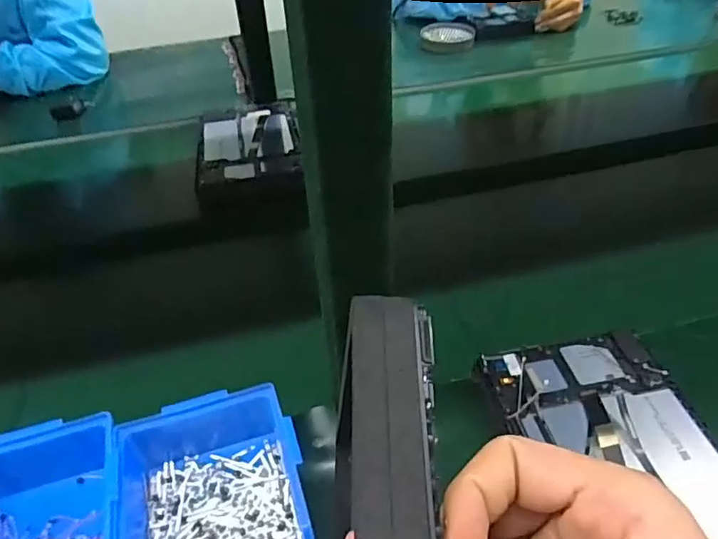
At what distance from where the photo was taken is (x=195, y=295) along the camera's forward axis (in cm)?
74.3

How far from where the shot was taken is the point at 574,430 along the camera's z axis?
430 millimetres

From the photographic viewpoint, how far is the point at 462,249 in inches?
46.21

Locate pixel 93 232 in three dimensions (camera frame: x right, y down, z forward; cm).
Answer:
(-71.0, -10.0, 146.4)

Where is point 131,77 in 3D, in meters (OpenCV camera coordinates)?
(-0.484, -0.408, 1.163)

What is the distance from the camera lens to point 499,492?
176 mm

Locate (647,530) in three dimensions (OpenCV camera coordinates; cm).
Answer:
(8.2, 7.4, 15.5)

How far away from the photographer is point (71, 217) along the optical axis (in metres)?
1.373

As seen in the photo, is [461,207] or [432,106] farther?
[432,106]

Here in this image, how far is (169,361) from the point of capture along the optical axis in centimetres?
53.9

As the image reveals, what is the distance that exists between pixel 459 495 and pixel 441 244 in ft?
3.380

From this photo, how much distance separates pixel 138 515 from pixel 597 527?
1.137ft

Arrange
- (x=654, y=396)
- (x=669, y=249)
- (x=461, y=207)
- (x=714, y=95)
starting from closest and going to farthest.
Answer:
(x=654, y=396) < (x=669, y=249) < (x=461, y=207) < (x=714, y=95)

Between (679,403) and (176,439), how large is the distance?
0.410 metres

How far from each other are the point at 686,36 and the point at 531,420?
1.494 meters

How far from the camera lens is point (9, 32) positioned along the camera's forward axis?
1.038m

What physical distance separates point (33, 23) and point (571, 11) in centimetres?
106.9

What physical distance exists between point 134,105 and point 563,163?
902 millimetres

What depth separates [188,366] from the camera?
0.544 meters

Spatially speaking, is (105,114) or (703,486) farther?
(105,114)

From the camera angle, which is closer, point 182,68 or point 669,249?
point 669,249

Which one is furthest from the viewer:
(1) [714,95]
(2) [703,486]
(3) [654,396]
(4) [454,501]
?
(1) [714,95]

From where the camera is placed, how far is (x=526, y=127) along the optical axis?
1.336m
